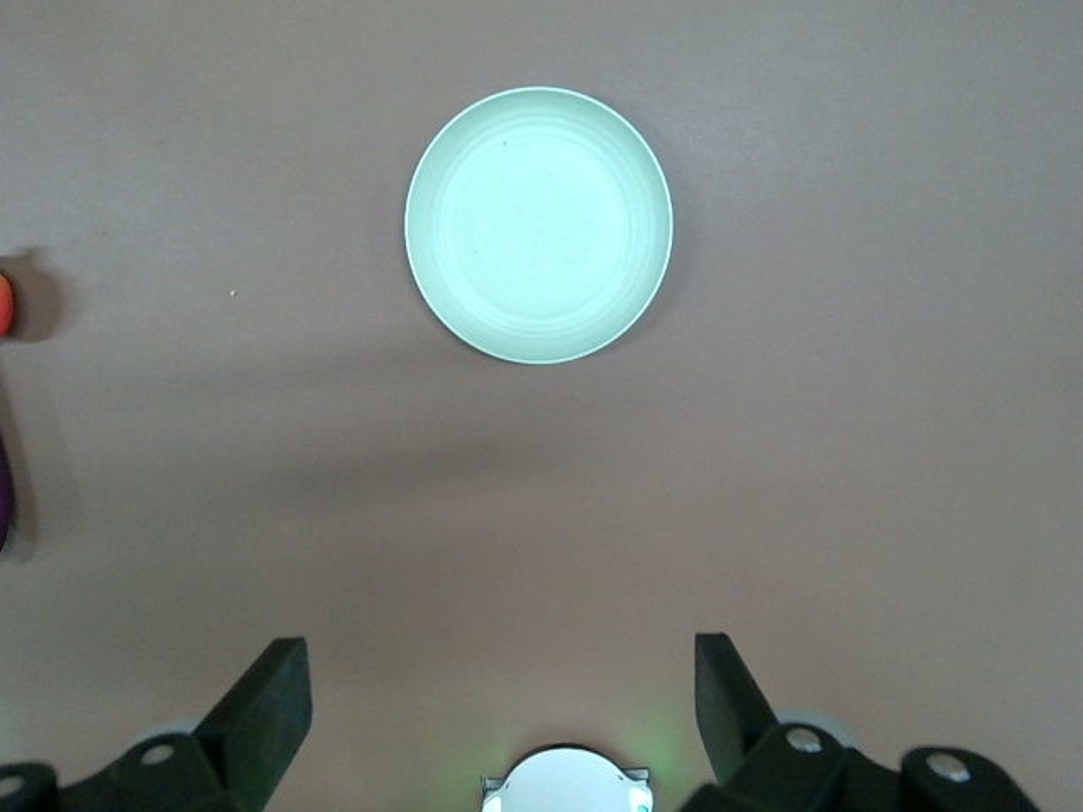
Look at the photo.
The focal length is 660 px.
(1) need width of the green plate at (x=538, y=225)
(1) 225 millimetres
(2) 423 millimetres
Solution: (1)
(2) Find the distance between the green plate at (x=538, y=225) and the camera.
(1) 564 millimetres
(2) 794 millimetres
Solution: (1)
